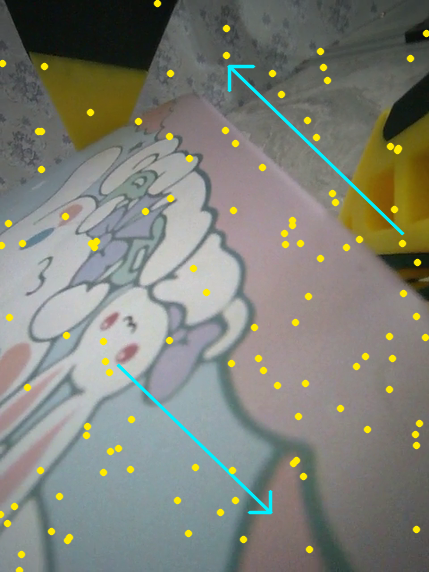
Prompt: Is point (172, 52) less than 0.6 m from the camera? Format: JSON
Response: {"value": true}

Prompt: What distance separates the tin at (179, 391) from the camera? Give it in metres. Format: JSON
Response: {"value_m": 0.046}

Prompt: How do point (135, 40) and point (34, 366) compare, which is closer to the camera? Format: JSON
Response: {"value": "point (34, 366)"}

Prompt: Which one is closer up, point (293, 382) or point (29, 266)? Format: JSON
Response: {"value": "point (293, 382)"}

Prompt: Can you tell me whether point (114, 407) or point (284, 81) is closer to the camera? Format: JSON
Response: {"value": "point (114, 407)"}

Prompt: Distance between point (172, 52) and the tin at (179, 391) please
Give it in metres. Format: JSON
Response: {"value_m": 0.567}

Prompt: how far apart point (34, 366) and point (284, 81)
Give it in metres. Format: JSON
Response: {"value_m": 0.556}

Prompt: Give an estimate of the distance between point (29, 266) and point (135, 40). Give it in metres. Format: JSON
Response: {"value_m": 0.072}

